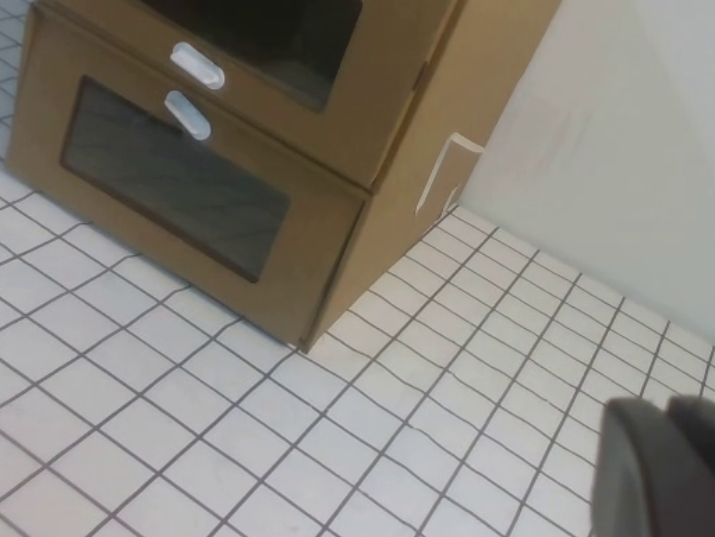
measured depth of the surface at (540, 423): 65.0 centimetres.
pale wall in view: Yes.
